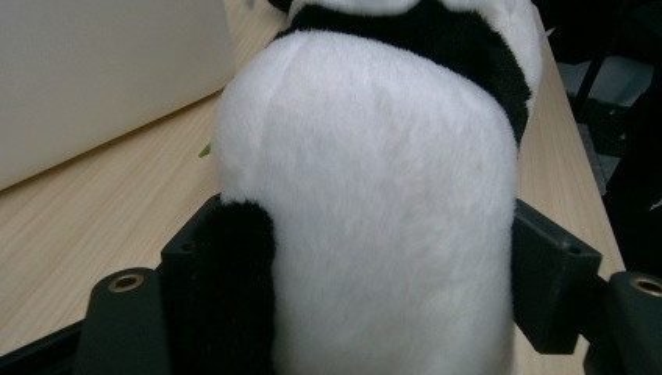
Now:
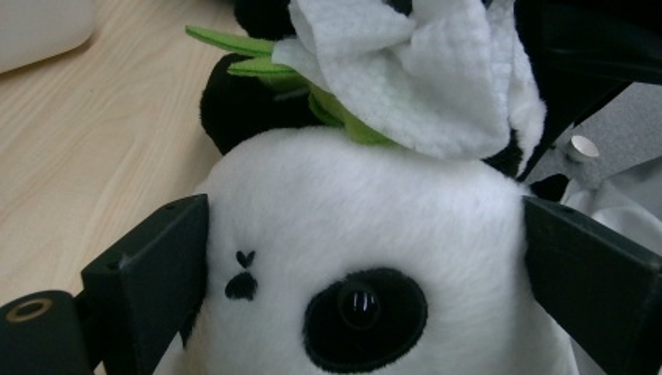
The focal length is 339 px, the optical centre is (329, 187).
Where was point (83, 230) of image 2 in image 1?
hidden
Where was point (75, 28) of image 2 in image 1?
[221, 74]
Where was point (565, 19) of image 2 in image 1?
out of view
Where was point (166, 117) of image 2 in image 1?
hidden
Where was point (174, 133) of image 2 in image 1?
hidden
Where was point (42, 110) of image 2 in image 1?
[198, 138]
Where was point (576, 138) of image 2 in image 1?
out of view
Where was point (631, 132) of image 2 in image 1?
out of view
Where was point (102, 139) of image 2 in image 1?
hidden
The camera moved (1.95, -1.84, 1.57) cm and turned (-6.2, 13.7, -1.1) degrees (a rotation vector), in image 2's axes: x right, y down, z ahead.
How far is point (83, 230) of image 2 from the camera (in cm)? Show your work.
Match in image 1: hidden, so can't triangulate
Depth by eye ≈ 17.3 cm
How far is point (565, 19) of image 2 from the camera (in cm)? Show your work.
Match in image 1: out of view, so can't triangulate
Depth by eye ≈ 35.6 cm
